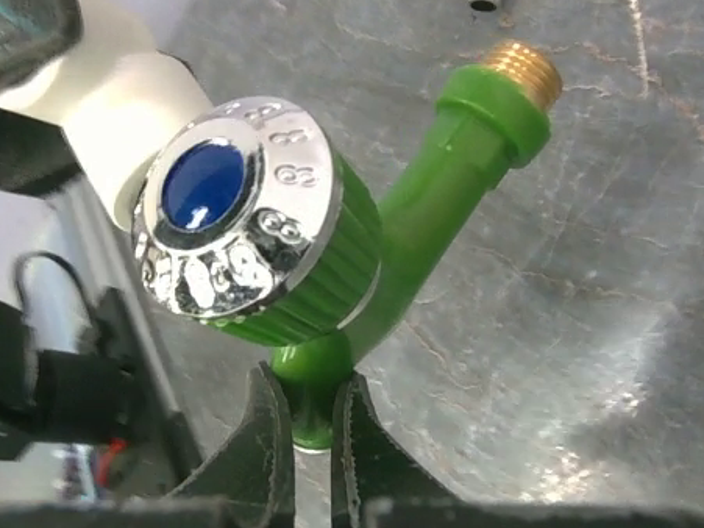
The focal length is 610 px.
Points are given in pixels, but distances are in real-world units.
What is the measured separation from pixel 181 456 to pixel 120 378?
0.255ft

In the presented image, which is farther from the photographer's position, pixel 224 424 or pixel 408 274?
pixel 224 424

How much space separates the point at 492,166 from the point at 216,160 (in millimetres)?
68

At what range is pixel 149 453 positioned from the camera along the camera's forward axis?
0.39 m

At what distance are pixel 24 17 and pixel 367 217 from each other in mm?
87

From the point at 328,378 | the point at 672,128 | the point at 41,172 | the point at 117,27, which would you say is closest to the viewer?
the point at 328,378

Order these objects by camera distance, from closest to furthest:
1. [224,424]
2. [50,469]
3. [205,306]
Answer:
[205,306], [224,424], [50,469]

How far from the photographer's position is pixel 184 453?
1.223 ft

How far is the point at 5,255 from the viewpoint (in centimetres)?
65.9

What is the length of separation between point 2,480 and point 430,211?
0.60 m

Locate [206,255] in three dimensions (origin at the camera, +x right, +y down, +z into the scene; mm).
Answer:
(-23, -1, 96)

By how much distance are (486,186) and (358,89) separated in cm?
22.0

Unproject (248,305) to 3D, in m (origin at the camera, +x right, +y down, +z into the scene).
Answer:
(-0.016, 0.007, 0.097)

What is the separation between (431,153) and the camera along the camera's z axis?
0.14m

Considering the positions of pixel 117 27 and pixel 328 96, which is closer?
pixel 117 27

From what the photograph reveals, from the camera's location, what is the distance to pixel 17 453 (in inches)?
14.19

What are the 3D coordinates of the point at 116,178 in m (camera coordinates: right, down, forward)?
(-0.057, -0.020, 0.146)

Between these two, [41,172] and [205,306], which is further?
[41,172]

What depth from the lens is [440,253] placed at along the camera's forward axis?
0.14 metres

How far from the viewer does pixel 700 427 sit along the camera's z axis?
19.4 cm

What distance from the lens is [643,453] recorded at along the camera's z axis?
203mm

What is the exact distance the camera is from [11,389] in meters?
0.34

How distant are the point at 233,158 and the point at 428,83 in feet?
0.76
